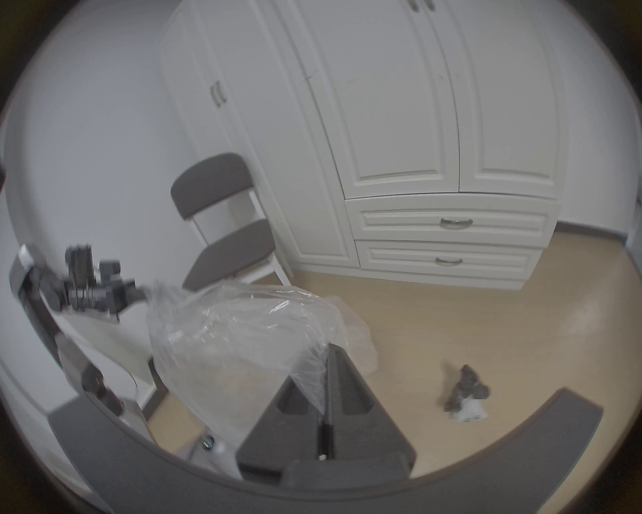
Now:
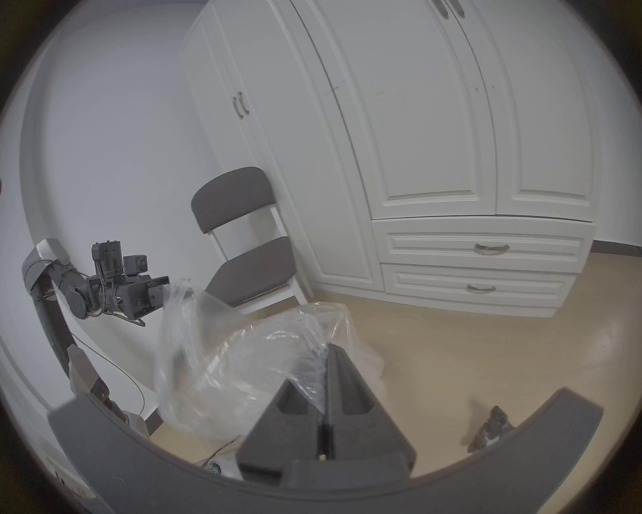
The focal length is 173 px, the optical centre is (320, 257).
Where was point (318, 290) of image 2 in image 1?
[298, 271]
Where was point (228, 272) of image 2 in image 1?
[210, 256]
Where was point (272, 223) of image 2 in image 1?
[250, 207]
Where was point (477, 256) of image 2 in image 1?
[443, 230]
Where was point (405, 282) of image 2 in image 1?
[378, 258]
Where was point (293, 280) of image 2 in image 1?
[272, 257]
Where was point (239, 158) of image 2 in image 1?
[217, 144]
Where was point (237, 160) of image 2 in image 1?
[214, 146]
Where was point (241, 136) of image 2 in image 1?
[218, 122]
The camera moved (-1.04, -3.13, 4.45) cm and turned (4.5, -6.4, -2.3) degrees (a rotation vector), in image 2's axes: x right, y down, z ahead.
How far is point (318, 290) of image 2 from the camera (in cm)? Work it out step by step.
Same point in image 1: (298, 271)
Lens distortion: small
Corrected for the turn = (298, 271) rotated by (-4.5, 6.4, 2.3) degrees = (317, 284)
Shift in y = 284 - 290 = -6 px, too small to triangulate
Estimated depth ≈ 107.6 cm
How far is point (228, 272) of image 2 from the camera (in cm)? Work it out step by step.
Same point in image 1: (210, 256)
Lens distortion: too large to triangulate
Estimated depth ≈ 65.6 cm
